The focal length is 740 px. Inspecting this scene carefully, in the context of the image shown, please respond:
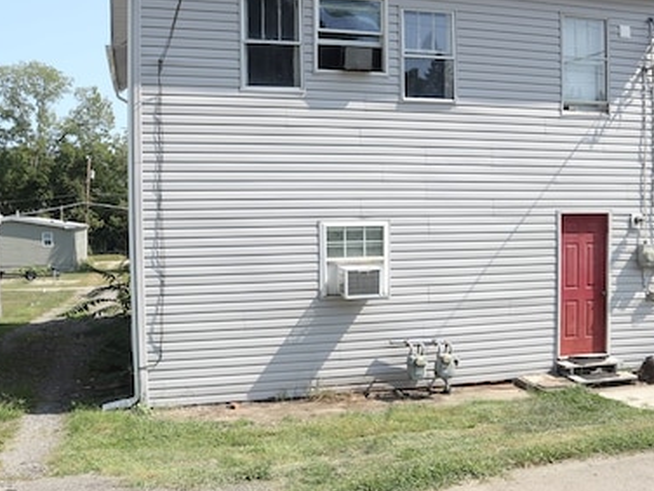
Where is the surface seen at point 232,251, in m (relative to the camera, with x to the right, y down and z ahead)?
(-1.15, 0.08, 9.10)

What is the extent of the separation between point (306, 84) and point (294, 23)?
30.5 inches

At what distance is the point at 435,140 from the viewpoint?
32.4 feet

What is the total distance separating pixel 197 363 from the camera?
355 inches

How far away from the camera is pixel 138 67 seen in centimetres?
881

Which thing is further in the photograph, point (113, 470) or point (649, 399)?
point (649, 399)

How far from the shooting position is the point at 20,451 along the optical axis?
707 centimetres

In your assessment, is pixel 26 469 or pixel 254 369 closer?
pixel 26 469

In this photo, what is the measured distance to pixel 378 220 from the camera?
961cm

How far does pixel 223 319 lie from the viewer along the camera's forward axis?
29.8 ft

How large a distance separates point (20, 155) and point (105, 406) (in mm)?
58538

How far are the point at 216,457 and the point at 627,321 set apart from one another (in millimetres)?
6922

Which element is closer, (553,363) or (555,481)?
(555,481)

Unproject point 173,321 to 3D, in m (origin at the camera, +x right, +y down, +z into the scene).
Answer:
(-1.83, 0.91, 8.94)

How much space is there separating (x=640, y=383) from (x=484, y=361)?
2226mm

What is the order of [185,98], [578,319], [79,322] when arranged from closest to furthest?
[185,98]
[578,319]
[79,322]

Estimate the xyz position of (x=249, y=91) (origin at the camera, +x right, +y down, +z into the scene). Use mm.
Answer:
(-937, -1875, 9150)

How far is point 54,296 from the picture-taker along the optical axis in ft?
89.6

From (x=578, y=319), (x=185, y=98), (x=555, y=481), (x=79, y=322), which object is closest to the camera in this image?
(x=555, y=481)

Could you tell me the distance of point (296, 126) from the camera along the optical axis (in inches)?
367

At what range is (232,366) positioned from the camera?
29.9 ft

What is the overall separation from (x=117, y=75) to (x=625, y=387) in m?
11.2

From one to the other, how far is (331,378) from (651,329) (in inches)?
200
